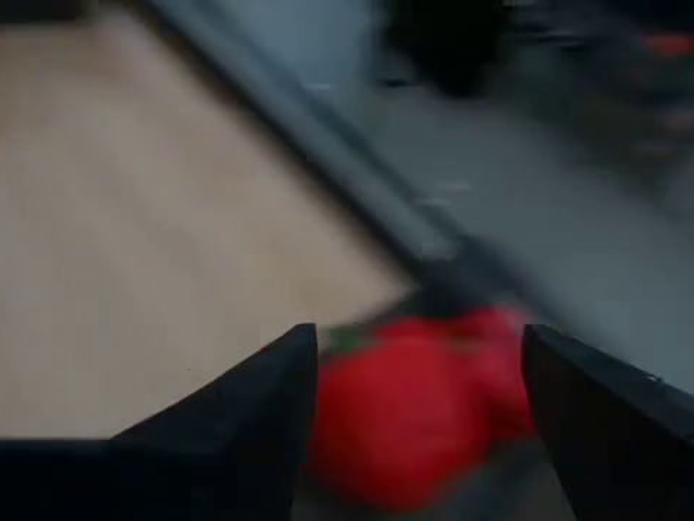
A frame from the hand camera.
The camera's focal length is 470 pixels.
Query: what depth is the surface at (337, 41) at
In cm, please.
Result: Depth: 226.3 centimeters.
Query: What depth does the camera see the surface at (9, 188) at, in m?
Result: The depth is 0.300 meters.
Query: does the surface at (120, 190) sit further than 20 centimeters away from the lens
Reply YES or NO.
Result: YES
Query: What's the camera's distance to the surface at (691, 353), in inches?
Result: The surface at (691, 353) sits about 63.9 inches away.
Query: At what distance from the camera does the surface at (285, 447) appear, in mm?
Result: It's 81 millimeters away.
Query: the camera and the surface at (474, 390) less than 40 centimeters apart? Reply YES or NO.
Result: YES
